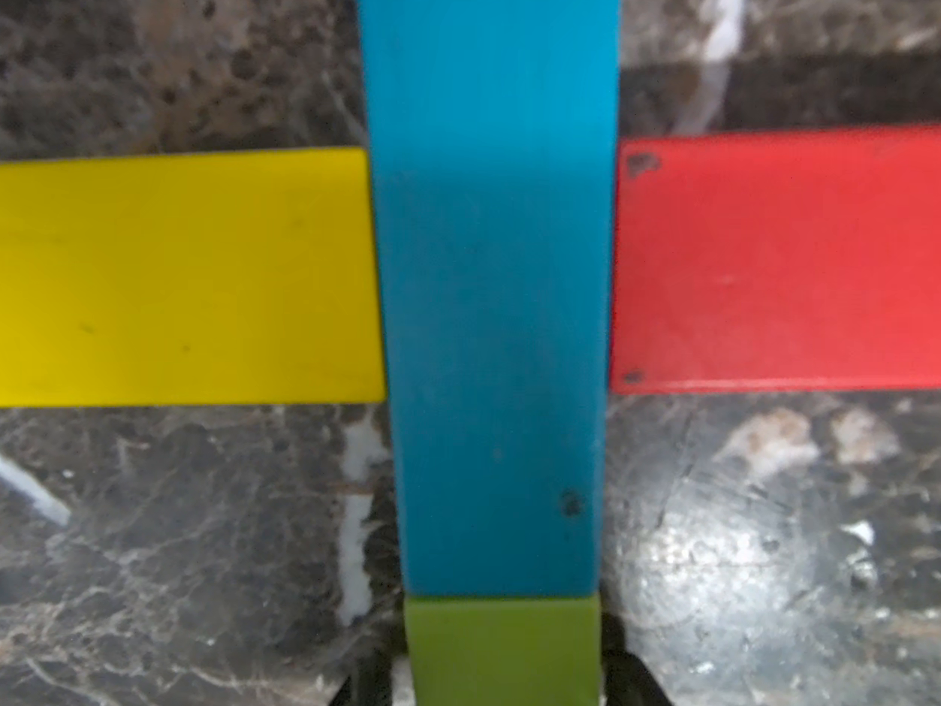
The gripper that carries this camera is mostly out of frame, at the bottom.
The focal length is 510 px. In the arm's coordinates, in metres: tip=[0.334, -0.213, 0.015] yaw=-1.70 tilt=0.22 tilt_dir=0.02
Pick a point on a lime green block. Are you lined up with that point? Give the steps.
Lime green block: pixel (503, 656)
Going straight down, the gripper lands at: (488, 677)
Offset right in the picture ≈ 0.003 m
Offset up in the picture ≈ 0.017 m
Picture right, in the arm's axes = (cos(yaw), sin(yaw)) = (cos(-1.70), sin(-1.70)) = (-0.129, -0.992)
Picture up, in the arm's axes = (-sin(yaw), cos(yaw)) = (0.992, -0.129)
Move = offset right × picture right + offset up × picture up = 0.003 × (-0.129, -0.992) + 0.017 × (0.992, -0.129) = (0.016, -0.005) m
Target = tip + move = (0.334, -0.213) + (0.016, -0.005) = (0.350, -0.218) m
Length of the move = √(0.016² + (-0.005)²) = 0.017 m
Lined up (within 0.02 m)? 0.017 < 0.02, so yes
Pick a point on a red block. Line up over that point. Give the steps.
Red block: pixel (918, 255)
Going straight down, the gripper lands at: (488, 677)
Offset right in the picture ≈ 0.052 m
Offset up in the picture ≈ 0.072 m
Picture right, in the arm's axes = (cos(yaw), sin(yaw)) = (cos(-1.70), sin(-1.70)) = (-0.129, -0.992)
Picture up, in the arm's axes = (-sin(yaw), cos(yaw)) = (0.992, -0.129)
Move = offset right × picture right + offset up × picture up = 0.052 × (-0.129, -0.992) + 0.072 × (0.992, -0.129) = (0.065, -0.061) m
Target = tip + move = (0.334, -0.213) + (0.065, -0.061) = (0.399, -0.274) m
Length of the move = √(0.065² + (-0.061)²) = 0.089 m
Lined up before the move (within 0.02 m)? 0.089 ≥ 0.02, so no
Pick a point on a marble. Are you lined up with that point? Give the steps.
Marble: pixel (918, 615)
Going straight down, the gripper lands at: (488, 677)
Offset right in the picture ≈ 0.076 m
Offset up in the picture ≈ 0.014 m
Picture right, in the arm's axes = (cos(yaw), sin(yaw)) = (cos(-1.70), sin(-1.70)) = (-0.129, -0.992)
Picture up, in the arm's axes = (-sin(yaw), cos(yaw)) = (0.992, -0.129)
Move = offset right × picture right + offset up × picture up = 0.076 × (-0.129, -0.992) + 0.014 × (0.992, -0.129) = (0.004, -0.077) m
Target = tip + move = (0.334, -0.213) + (0.004, -0.077) = (0.338, -0.290) m
Length of the move = √(0.004² + (-0.077)²) = 0.077 m
Lined up (within 0.02 m)? 0.077 ≥ 0.02, so no
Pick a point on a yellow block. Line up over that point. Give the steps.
Yellow block: pixel (133, 280)
Going straight down, the gripper lands at: (488, 677)
Offset right in the picture ≈ -0.045 m
Offset up in the picture ≈ 0.070 m
Picture right, in the arm's axes = (cos(yaw), sin(yaw)) = (cos(-1.70), sin(-1.70)) = (-0.129, -0.992)
Picture up, in the arm's axes = (-sin(yaw), cos(yaw)) = (0.992, -0.129)
Move = offset right × picture right + offset up × picture up = -0.045 × (-0.129, -0.992) + 0.070 × (0.992, -0.129) = (0.075, 0.036) m
Target = tip + move = (0.334, -0.213) + (0.075, 0.036) = (0.409, -0.177) m
Length of the move = √(0.075² + 0.036²) = 0.083 m
Lined up before the move (within 0.02 m)? 0.083 ≥ 0.02, so no
